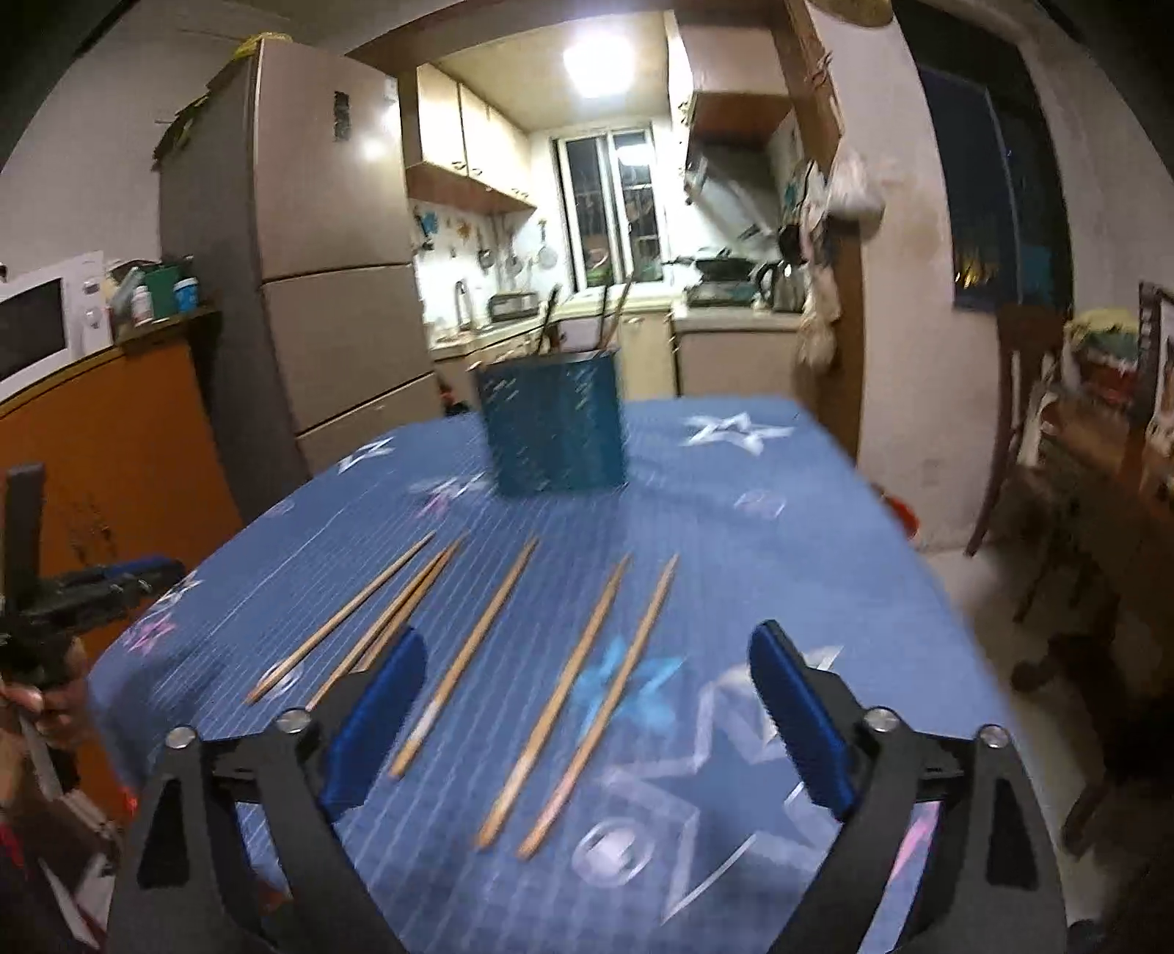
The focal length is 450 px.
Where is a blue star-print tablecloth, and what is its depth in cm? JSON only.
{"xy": [734, 528], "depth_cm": 36.0}
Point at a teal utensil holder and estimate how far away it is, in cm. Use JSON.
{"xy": [555, 425], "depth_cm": 42.6}
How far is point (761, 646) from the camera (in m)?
0.102
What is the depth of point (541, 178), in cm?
277.9
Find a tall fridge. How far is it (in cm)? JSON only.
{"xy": [316, 257], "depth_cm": 78.7}
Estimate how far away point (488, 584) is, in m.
0.335
